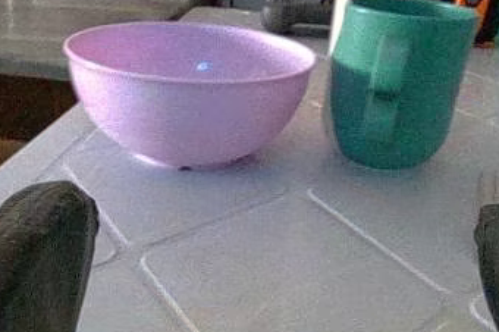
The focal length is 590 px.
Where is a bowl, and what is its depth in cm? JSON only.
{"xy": [188, 88], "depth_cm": 28.0}
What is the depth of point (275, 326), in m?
0.22
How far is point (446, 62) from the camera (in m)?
0.31
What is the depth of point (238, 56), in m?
0.39
